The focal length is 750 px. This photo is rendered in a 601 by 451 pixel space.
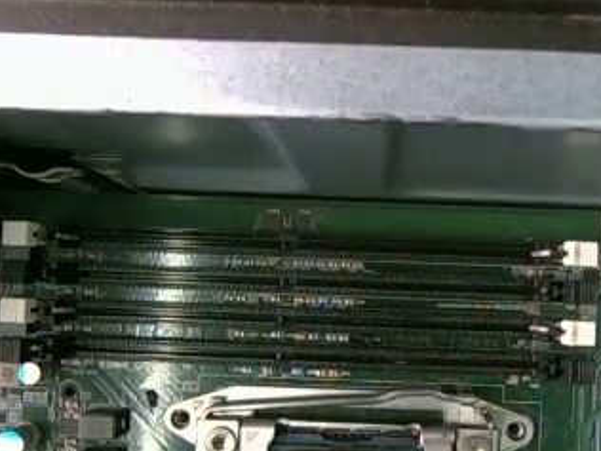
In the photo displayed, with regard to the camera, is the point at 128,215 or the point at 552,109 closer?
the point at 552,109

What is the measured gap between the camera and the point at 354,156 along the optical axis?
0.497 feet

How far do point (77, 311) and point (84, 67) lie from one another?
158 millimetres

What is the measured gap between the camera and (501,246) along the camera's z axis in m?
0.205

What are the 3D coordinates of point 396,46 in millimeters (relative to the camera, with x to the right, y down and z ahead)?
(8, -15, 65)

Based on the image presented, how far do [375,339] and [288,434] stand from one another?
0.117ft

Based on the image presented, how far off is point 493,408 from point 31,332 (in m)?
0.127

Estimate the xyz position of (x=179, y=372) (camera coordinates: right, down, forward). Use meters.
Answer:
(-0.033, 0.041, 0.215)

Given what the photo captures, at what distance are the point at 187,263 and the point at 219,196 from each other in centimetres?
2.1

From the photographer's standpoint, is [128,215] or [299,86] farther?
[128,215]

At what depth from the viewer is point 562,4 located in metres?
0.063

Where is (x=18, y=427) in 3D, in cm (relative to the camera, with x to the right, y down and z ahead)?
(-7.7, 5.6, 21.3)

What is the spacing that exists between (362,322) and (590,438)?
72 mm

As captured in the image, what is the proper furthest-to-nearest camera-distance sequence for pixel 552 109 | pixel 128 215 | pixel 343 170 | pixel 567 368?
pixel 128 215 → pixel 567 368 → pixel 343 170 → pixel 552 109

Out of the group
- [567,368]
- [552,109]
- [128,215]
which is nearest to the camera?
[552,109]

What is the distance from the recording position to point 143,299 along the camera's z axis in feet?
0.709

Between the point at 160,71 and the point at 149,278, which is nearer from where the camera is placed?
the point at 160,71

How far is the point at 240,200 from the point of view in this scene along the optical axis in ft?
0.704

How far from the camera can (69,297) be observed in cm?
21.5

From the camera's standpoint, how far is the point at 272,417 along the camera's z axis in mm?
209

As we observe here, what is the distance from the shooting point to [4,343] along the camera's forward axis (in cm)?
20.4

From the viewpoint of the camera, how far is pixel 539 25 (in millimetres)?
64

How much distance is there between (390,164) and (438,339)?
0.230 ft
